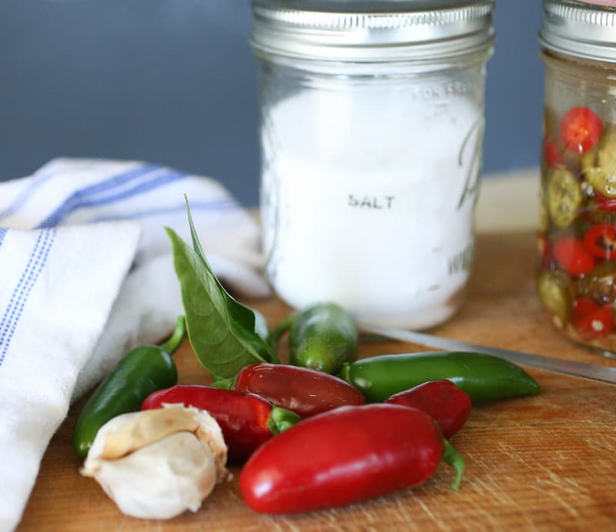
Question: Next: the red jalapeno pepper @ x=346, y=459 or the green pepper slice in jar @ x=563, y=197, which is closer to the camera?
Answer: red jalapeno pepper

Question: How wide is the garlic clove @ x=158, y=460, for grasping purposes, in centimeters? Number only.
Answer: 4.5

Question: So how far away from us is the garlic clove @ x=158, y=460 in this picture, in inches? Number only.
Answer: 16.2

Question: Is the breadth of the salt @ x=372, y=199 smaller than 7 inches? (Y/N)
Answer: Y

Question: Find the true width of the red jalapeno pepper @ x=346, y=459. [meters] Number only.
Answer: 0.029

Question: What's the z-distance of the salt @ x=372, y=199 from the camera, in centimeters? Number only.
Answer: 50.3

